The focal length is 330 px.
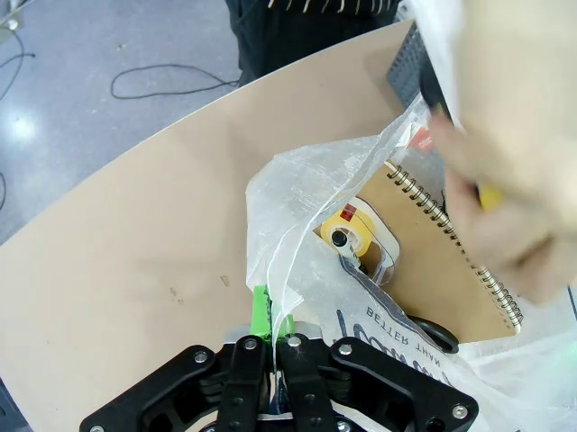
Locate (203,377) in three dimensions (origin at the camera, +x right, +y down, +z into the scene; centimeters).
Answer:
(-2.6, 4.9, 9.2)

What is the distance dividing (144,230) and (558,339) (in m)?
0.628

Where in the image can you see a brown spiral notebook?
(433, 251)

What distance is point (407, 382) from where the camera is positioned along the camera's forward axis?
0.278ft

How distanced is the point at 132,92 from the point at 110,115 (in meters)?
0.144

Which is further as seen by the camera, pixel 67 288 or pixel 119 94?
pixel 119 94

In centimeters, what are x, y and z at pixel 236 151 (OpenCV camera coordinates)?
(-6.0, -8.0, 37.1)

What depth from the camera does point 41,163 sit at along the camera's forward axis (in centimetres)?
120.2

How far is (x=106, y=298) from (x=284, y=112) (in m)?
0.307

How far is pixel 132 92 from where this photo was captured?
128.6 centimetres

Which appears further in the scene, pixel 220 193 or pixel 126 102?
pixel 126 102

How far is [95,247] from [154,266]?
3.15 inches

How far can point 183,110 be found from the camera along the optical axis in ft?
4.239

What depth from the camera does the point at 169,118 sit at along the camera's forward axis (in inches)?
50.44

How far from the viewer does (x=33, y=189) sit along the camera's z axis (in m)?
1.183

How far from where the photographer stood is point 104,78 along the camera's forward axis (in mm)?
1285

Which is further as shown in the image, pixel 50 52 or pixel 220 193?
pixel 50 52

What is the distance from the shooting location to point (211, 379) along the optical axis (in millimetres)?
93
